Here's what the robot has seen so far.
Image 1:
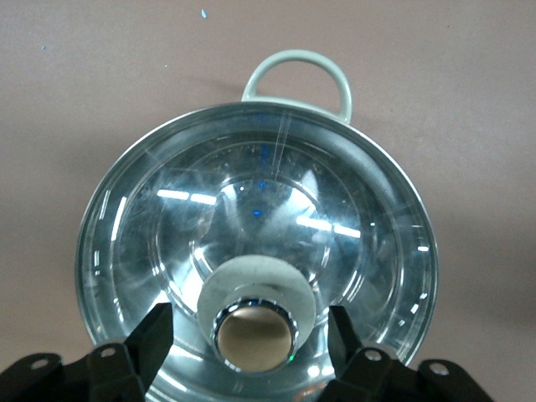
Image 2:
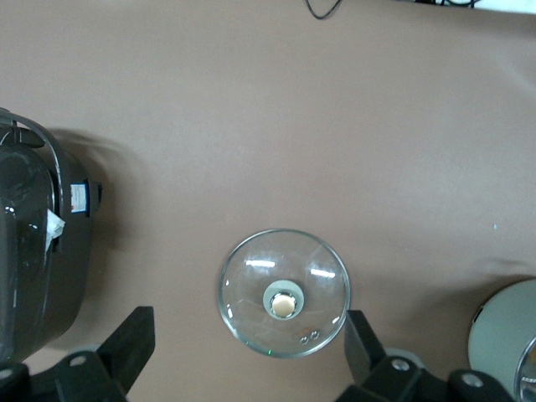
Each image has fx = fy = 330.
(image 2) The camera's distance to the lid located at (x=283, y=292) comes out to 54cm.
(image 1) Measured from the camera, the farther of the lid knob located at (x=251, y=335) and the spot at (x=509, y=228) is the spot at (x=509, y=228).
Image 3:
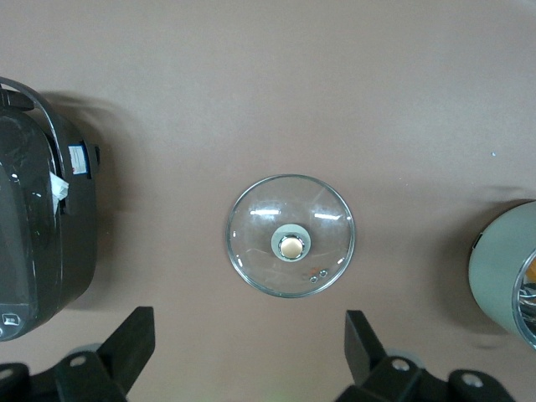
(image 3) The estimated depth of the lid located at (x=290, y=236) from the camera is 56cm.
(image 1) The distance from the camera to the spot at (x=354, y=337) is 12cm.
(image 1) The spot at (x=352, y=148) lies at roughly 19cm from the camera.
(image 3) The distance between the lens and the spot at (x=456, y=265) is 62cm.
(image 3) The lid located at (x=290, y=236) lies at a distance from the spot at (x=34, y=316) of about 41cm.
